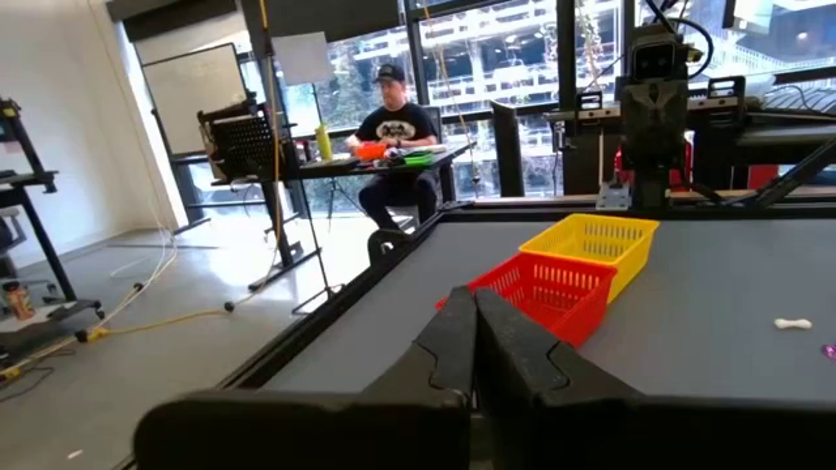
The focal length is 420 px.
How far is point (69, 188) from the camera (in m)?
3.641
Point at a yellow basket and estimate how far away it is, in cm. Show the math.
Pixel: (596, 239)
Edges: (562, 220), (641, 267)
Apparent size = sqrt((641 - 562)^2 + (267 - 220)^2) = 92 px
Real size: about 12.2 cm
Distance from the camera = focal length * real size / apparent size = 420 * 12.2 / 92 = 55.7 cm
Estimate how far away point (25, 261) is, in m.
3.321
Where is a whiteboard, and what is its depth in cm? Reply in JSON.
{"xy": [196, 82], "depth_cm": 290.6}
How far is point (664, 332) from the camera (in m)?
0.400
